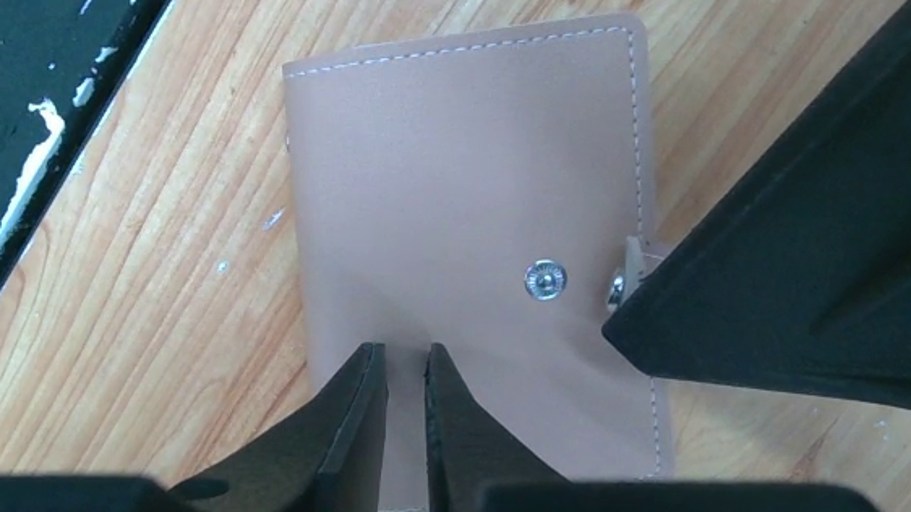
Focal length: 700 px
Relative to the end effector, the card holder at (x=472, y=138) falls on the right.
